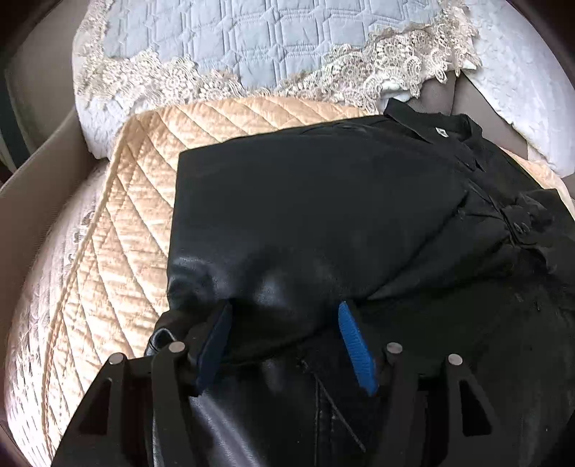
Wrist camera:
**Question:** Find the depth of the point at column 272, row 265. Use millimetres. Leave out the unit.
**Answer:** 113

**Question:** Seen from the camera, which is farther off, the point at column 219, row 174 or the point at column 273, row 130?
**Answer:** point at column 273, row 130

**Question:** Could you figure out which of the point at column 110, row 230 and the point at column 370, row 72 is farther away?
**Answer:** point at column 370, row 72

**Question:** Camera-to-point at column 377, row 171 range (millimetres)? Leave out the unit.
**Answer:** 145

